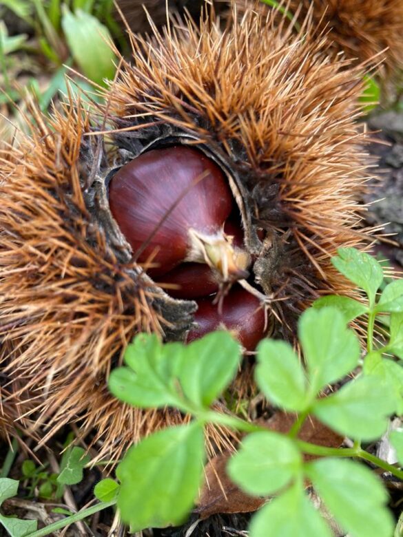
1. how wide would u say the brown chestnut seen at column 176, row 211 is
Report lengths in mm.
26 millimetres
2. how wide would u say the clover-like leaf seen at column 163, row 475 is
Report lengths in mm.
13 millimetres
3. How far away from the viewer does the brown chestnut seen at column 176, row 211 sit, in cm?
17.4 centimetres
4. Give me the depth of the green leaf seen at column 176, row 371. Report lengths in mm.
142 millimetres
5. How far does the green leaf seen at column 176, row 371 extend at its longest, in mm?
23 millimetres
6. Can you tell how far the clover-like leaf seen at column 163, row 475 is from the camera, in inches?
5.2 inches
